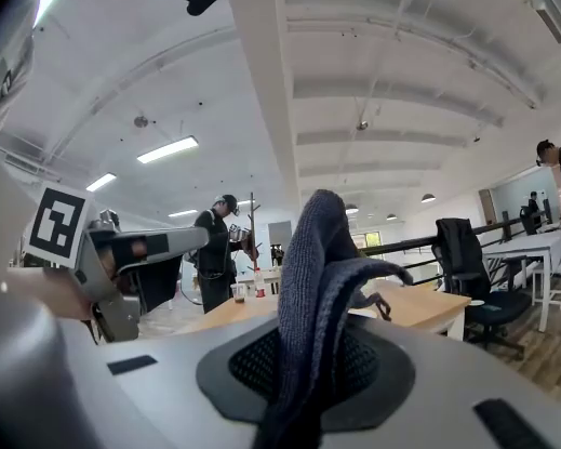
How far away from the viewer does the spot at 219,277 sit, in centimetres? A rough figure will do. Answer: About 153 cm from the camera.
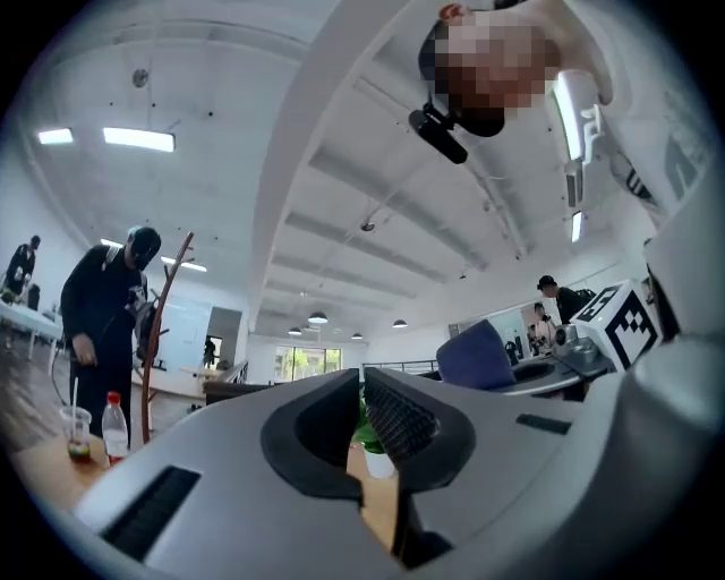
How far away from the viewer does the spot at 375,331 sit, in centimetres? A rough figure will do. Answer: About 649 cm from the camera.
